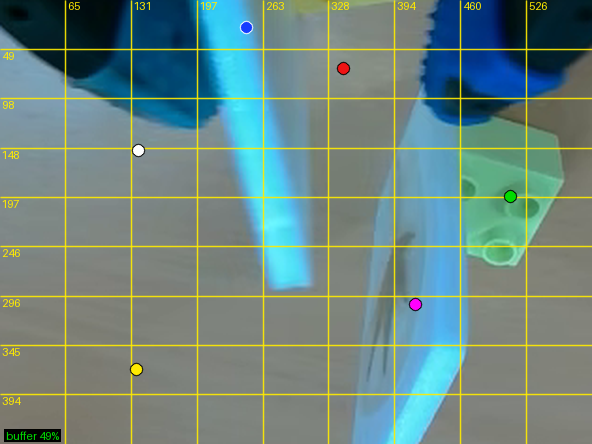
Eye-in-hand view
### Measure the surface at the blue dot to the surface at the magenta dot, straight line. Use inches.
It comes to 2.0 in.

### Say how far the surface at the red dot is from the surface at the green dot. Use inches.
roughly 2.1 in

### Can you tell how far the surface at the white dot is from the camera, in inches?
8.7 in from the camera.

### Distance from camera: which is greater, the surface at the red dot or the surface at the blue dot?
It would be the surface at the red dot.

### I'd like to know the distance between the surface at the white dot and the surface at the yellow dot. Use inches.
~4.2 in

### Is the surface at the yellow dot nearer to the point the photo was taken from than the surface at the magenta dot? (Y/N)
N

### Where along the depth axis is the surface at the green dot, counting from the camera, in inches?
Maybe 6.7 in.

